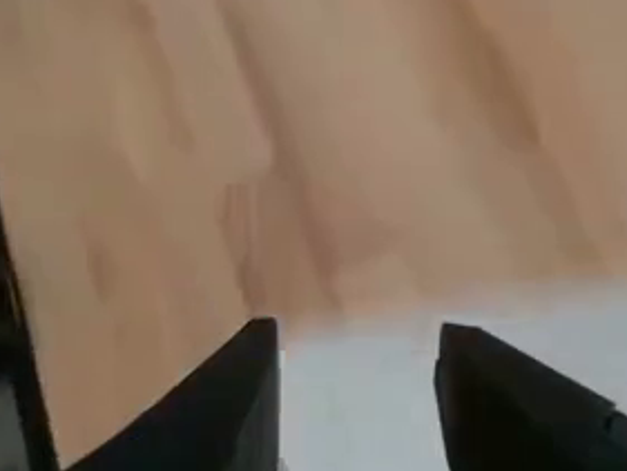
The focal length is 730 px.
<question>How far does the white basket at (367,458) lie from the point of view of this shot (cm)?</question>
<answer>36.4 cm</answer>
<question>Taking depth into account, what's the distance between the surface at (70,322) and the white basket at (367,458) (cm)?</question>
<answer>21.0 cm</answer>
<question>The surface at (587,411) — depth (cm)?</question>
<answer>7.6 cm</answer>
<question>Camera-to-surface at (608,117) range (cm)?</question>
<answer>37.8 cm</answer>
<question>How far into the scene is the surface at (70,322), counting from the camera (cm)?</question>
<answer>45.6 cm</answer>
